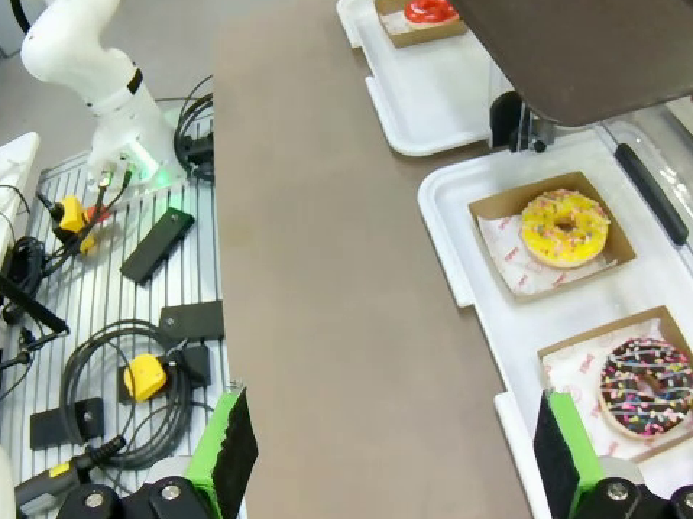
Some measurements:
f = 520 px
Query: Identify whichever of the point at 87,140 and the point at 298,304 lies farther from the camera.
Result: point at 87,140
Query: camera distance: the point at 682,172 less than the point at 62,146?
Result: Yes.
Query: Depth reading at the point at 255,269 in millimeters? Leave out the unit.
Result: 619
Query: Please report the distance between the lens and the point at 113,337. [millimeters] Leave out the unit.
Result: 757
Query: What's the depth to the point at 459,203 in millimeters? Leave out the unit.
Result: 589
